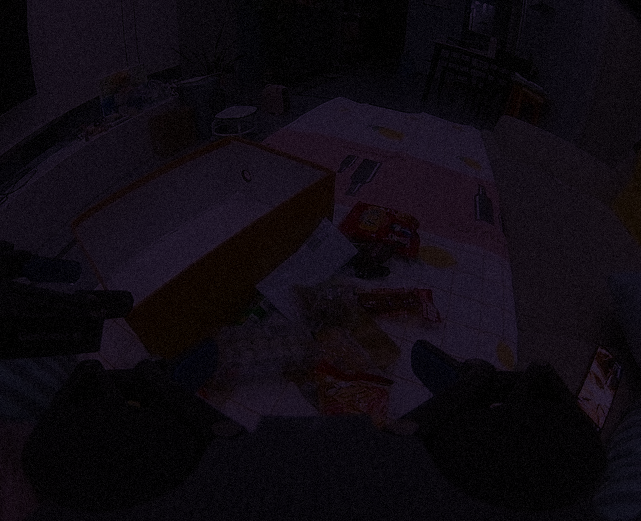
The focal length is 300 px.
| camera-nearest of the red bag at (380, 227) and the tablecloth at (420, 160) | red bag |
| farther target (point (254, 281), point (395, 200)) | point (395, 200) |
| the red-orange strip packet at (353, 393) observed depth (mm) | 240 |
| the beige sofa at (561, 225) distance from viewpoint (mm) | 523 |
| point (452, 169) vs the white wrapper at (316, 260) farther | point (452, 169) |
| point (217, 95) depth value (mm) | 1562 |
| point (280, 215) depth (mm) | 313 |
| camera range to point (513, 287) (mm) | 403 |
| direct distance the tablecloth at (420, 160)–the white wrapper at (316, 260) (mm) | 458 |
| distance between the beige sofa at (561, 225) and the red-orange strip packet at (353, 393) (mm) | 644 |
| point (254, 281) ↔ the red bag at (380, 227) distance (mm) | 207 |
